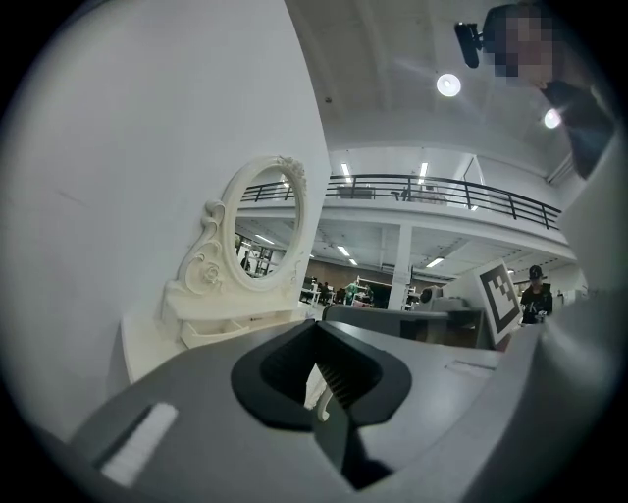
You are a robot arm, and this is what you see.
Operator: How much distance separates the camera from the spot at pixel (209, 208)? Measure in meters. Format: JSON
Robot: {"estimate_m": 0.43}
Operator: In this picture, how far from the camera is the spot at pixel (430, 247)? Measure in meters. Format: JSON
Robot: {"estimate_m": 3.35}
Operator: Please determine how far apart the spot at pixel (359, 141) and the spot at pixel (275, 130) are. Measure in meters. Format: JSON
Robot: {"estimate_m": 4.51}
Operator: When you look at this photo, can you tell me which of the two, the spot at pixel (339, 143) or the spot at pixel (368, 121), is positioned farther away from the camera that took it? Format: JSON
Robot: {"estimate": "spot at pixel (339, 143)"}
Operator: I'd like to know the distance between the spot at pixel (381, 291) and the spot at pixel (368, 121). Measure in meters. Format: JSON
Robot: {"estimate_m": 5.22}
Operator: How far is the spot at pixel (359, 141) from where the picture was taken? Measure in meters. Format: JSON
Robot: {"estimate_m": 3.84}
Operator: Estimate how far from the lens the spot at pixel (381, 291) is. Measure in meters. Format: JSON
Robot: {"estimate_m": 4.67}
